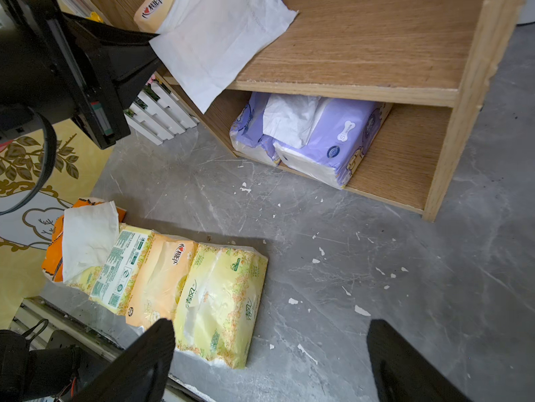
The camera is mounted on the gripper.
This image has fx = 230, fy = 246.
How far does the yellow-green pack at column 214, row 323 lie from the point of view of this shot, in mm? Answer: 255
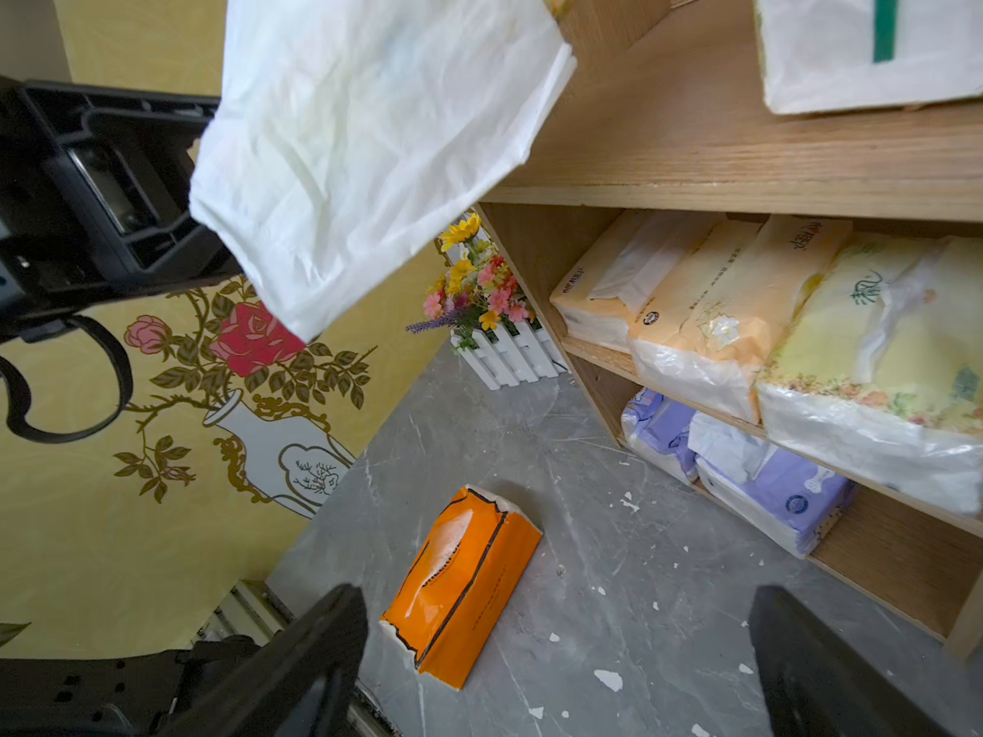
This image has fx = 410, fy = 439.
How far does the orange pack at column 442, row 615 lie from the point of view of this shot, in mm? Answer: 374
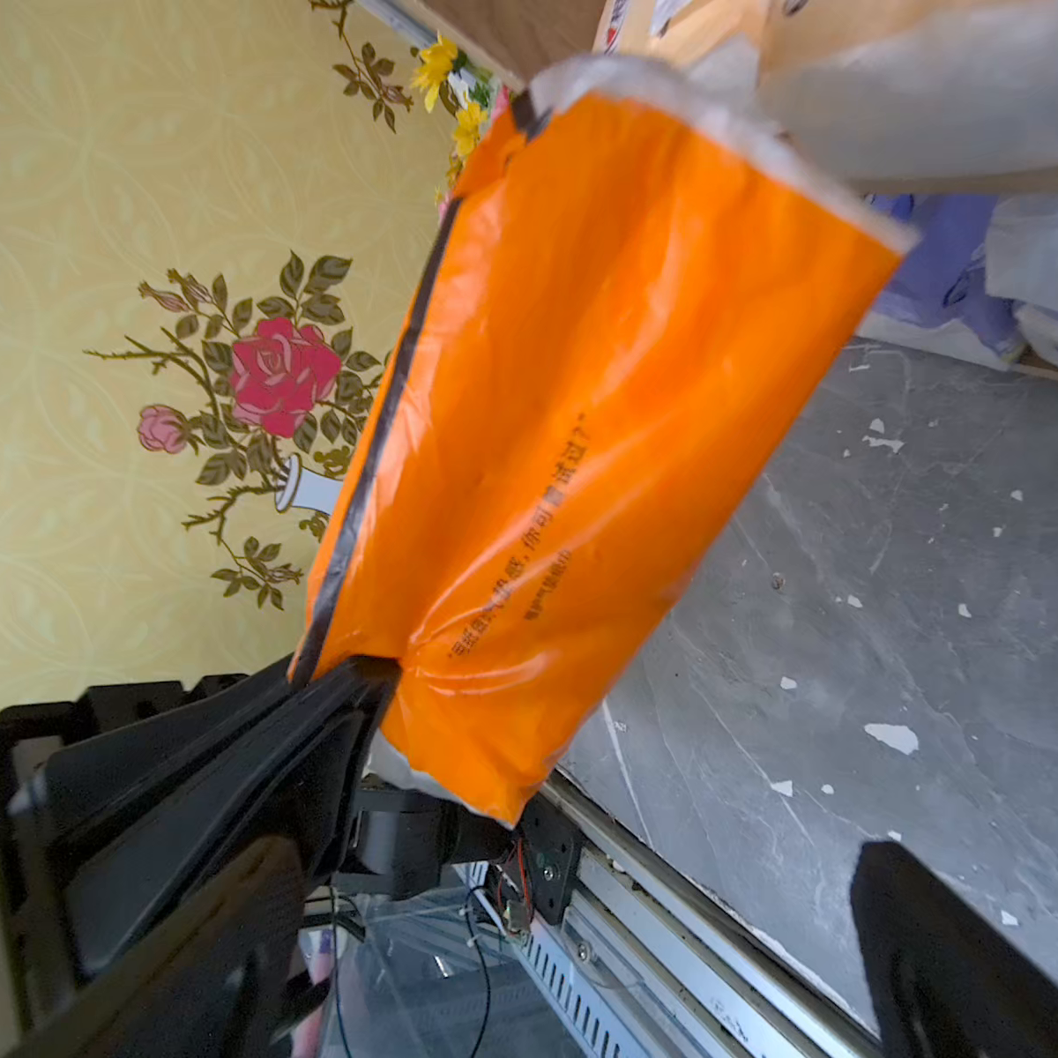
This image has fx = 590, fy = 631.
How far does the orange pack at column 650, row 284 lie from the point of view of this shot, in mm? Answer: 101
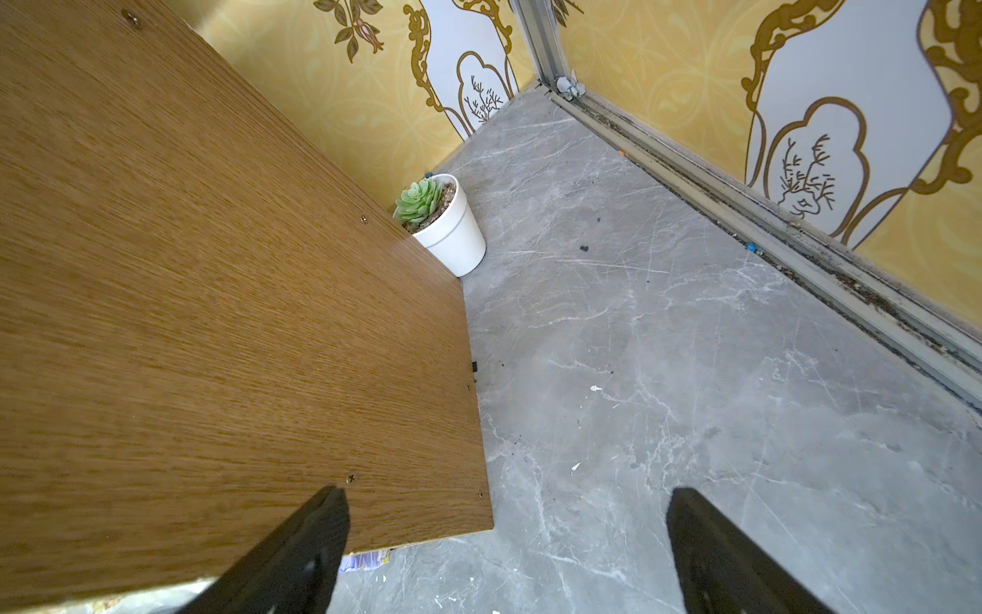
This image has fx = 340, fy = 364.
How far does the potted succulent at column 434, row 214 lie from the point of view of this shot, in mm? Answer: 396
